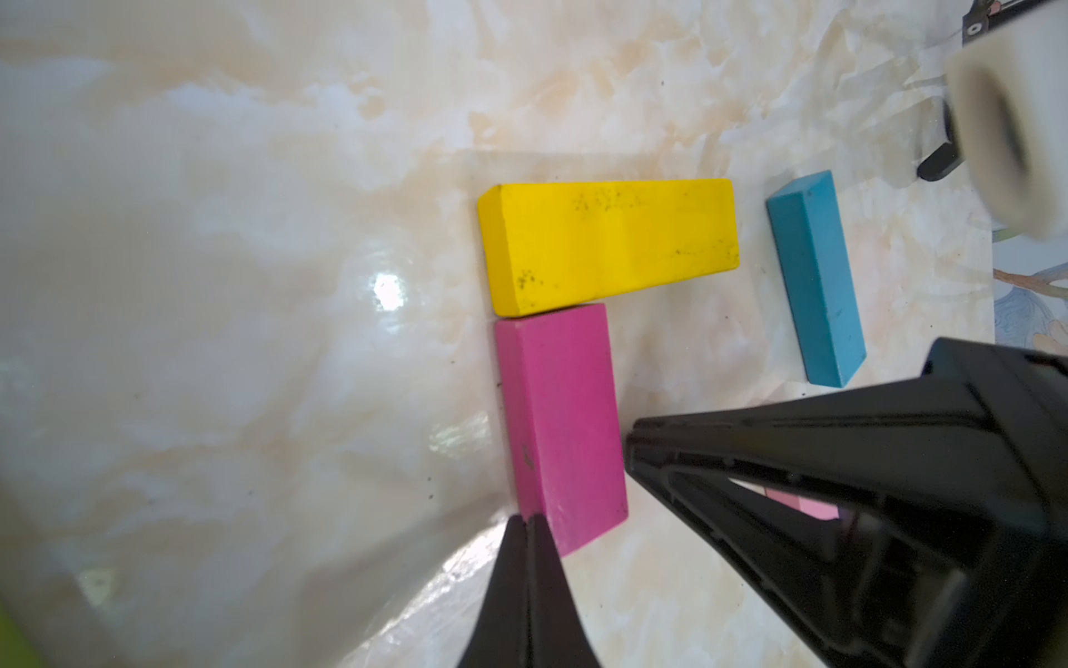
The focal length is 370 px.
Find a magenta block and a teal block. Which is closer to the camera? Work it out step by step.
Magenta block: at (557, 427), depth ≈ 9.5 cm
Teal block: at (816, 282), depth ≈ 16.2 cm
Comparison: 9.5 < 16.2
Answer: magenta block
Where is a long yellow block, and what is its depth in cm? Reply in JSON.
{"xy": [607, 243], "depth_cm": 10.1}
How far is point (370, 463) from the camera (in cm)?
8.7
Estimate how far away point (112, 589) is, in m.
0.067
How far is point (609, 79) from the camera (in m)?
0.120
